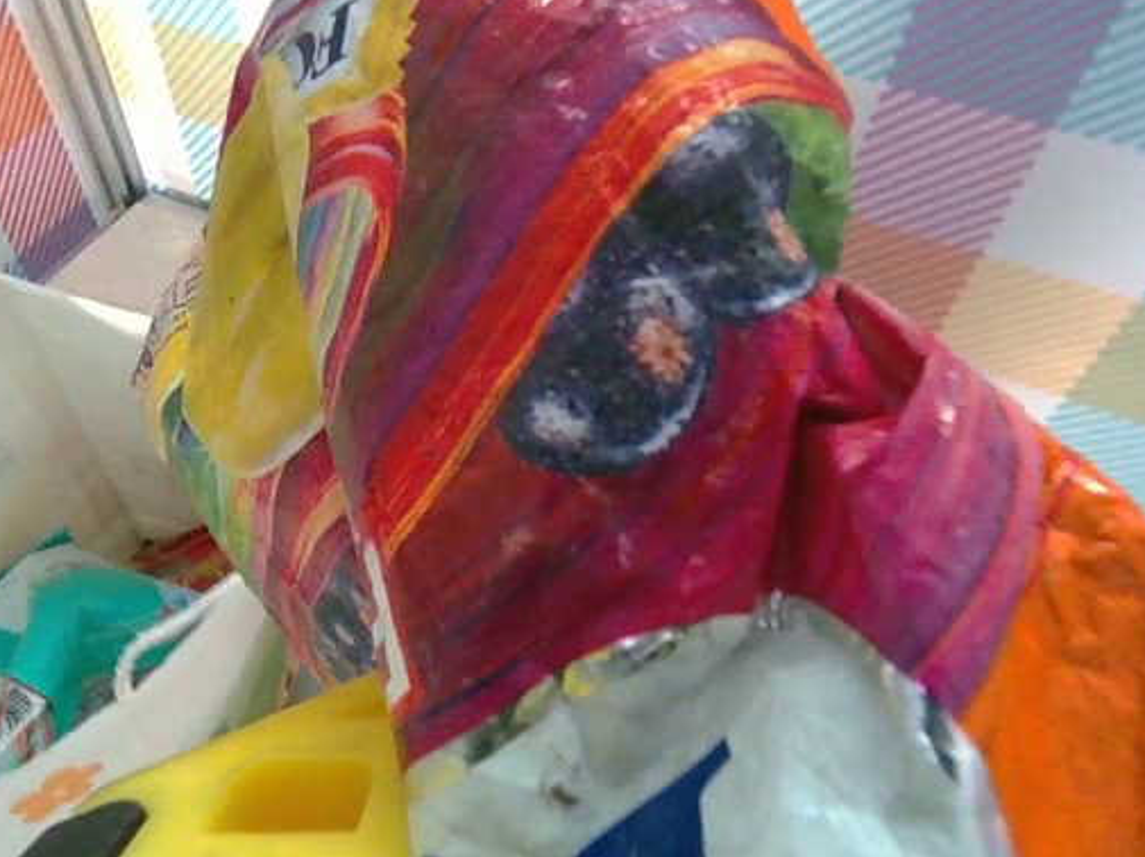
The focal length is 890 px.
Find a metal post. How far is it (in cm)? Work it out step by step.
Position in the image: (53, 10)
Opposite edges: (21, 26), (82, 2)
Size in the image = √((82 - 21)² + (26 - 2)²) = 66 px
Real size ≈ 5.1 cm
Depth = focal length · real size / size in the image = 890 · 5.1 / 66 = 68.8 cm
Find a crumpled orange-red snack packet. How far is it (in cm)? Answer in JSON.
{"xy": [561, 236], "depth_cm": 6.4}
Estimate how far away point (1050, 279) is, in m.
0.520
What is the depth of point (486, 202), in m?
0.067
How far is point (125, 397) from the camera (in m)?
0.392
